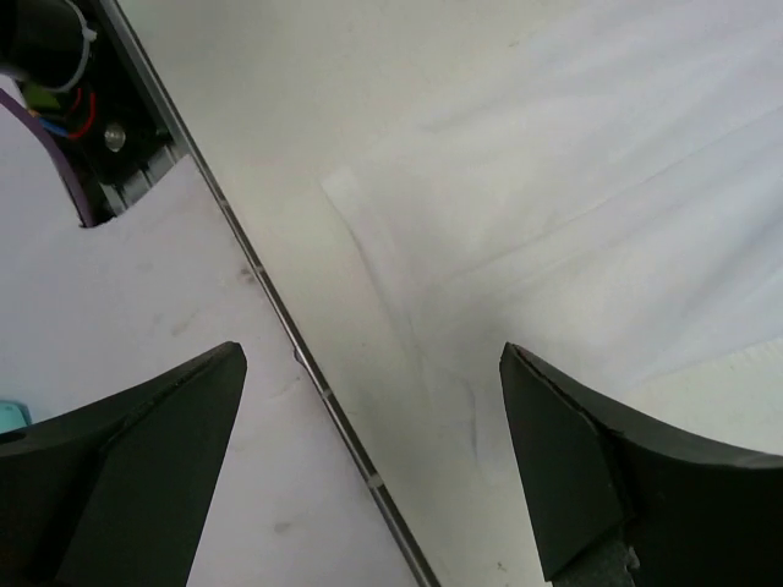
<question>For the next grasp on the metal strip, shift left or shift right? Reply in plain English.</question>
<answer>left</answer>
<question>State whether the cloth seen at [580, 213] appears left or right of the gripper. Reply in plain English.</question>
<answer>Right, judging by the image.</answer>
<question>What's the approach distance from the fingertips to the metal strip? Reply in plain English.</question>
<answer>Around 28.7 centimetres to go.</answer>
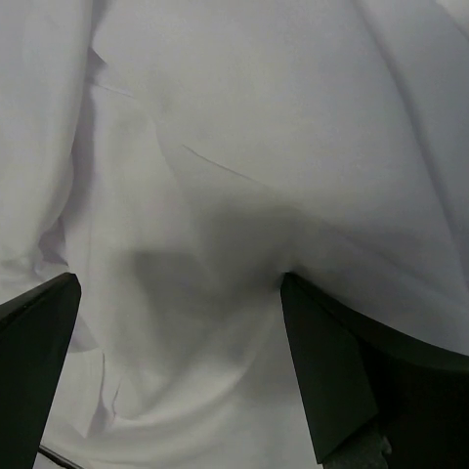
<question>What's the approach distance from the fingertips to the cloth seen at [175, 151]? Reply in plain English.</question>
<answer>Around 3.4 centimetres to go.</answer>
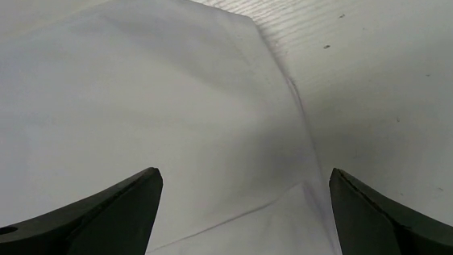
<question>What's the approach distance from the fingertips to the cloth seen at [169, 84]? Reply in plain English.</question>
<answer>Around 10.1 centimetres to go.</answer>
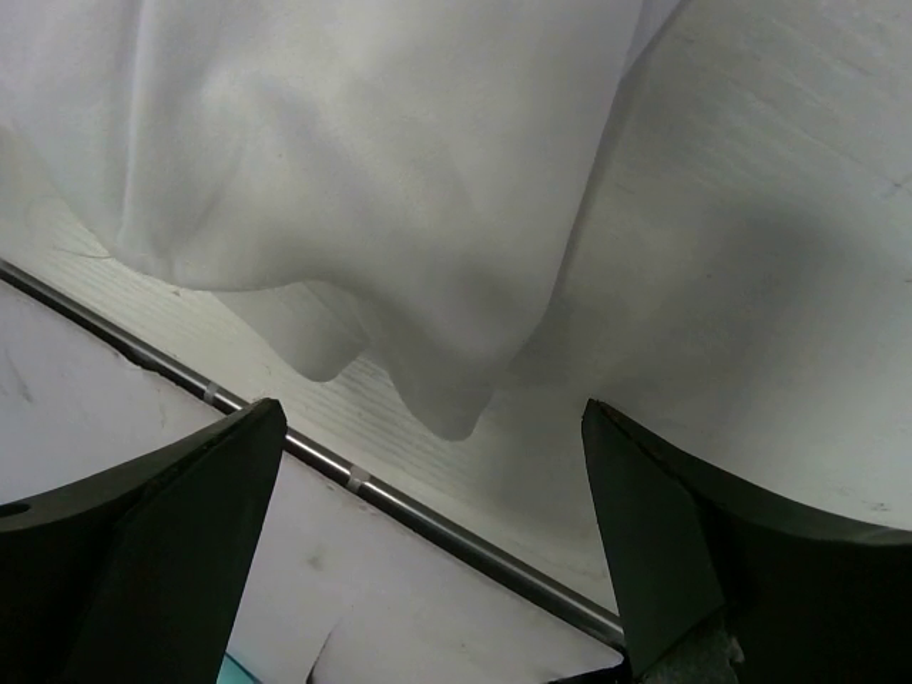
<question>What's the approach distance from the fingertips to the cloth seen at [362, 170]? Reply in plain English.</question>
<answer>Around 2.8 centimetres to go.</answer>
